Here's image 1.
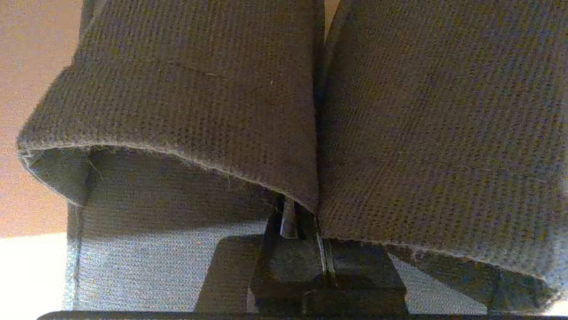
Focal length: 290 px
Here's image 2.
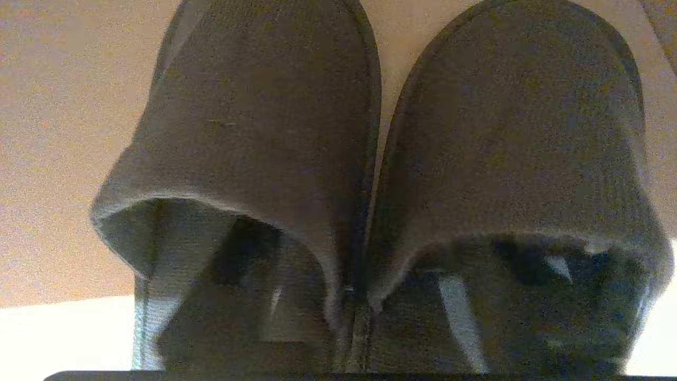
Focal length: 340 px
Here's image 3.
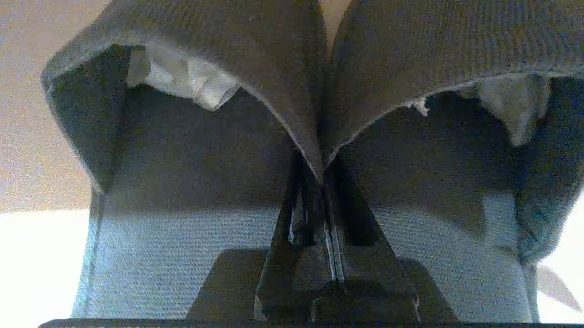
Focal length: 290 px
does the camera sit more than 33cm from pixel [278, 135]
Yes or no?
No
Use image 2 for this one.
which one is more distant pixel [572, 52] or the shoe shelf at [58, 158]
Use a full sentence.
Of pixel [572, 52] and the shoe shelf at [58, 158], the one sitting further away is the shoe shelf at [58, 158].
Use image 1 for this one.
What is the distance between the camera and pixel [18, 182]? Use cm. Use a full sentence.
Measured from the camera, pixel [18, 182] is 13.8cm away.
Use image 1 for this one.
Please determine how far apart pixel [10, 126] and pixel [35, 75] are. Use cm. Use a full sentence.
Measured point to point, pixel [10, 126] and pixel [35, 75] are 2.8cm apart.
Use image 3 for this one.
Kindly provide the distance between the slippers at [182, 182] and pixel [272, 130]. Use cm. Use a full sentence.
The vector from the slippers at [182, 182] to pixel [272, 130] has a length of 5.0cm.
